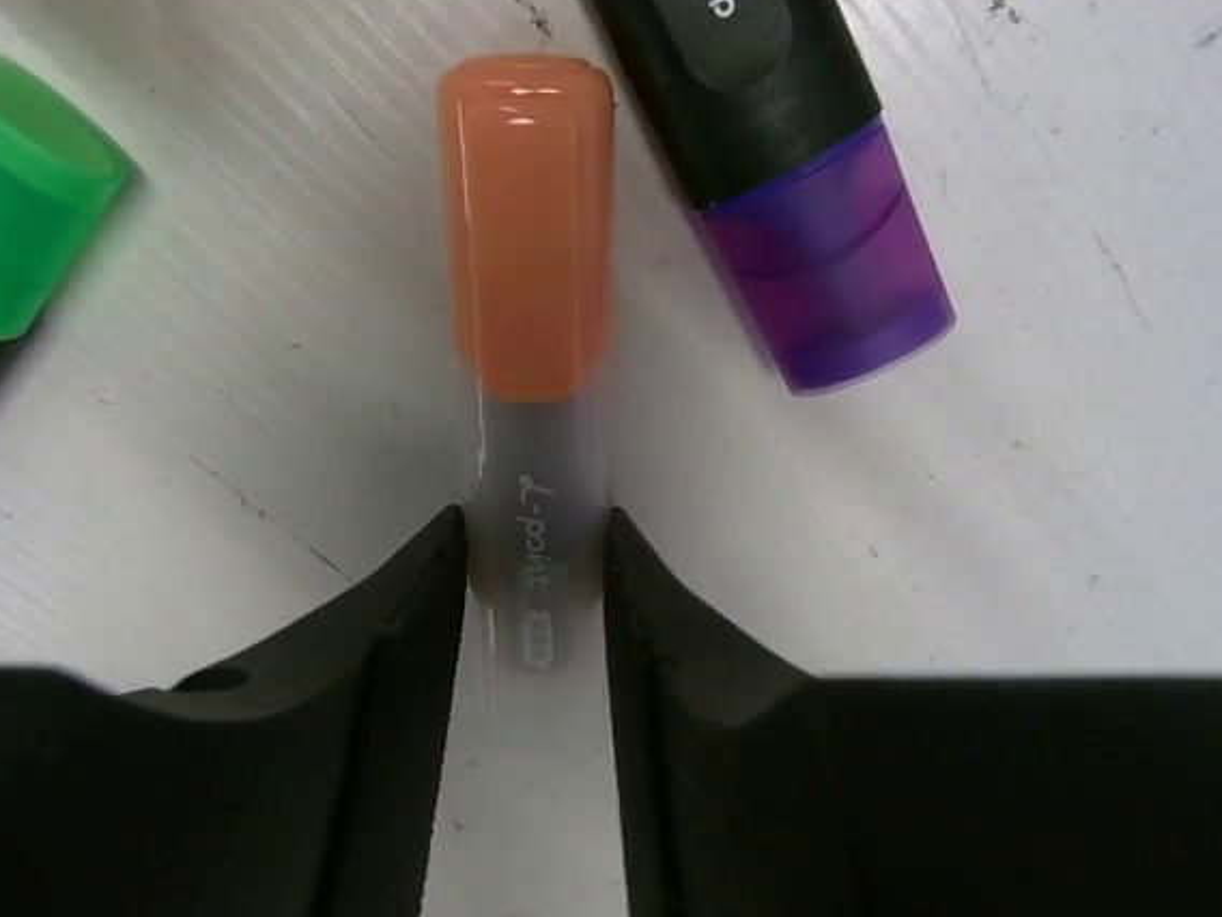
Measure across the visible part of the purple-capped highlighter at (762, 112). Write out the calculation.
Real size ≈ 2.7 cm
Edge pixels: (667, 159), (862, 63)
Apparent size = √((862 - 667)² + (159 - 63)²) = 217 px
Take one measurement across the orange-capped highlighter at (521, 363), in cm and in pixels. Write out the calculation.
Real size ≈ 1.9 cm
Edge pixels: (467, 363), (603, 363)
Apparent size = 603 - 467 = 136 px
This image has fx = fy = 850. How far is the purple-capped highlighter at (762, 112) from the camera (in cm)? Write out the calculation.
Depth = focal length · real size / apparent size = 850 · 2.7 / 217 = 10.6 cm
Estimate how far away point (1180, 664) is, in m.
0.16
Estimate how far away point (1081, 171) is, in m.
0.12
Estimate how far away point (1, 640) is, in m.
0.17
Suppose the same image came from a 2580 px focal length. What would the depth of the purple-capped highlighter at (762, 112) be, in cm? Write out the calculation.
Depth = focal length · real size / apparent size = 2580 · 2.7 / 217 = 32.1 cm
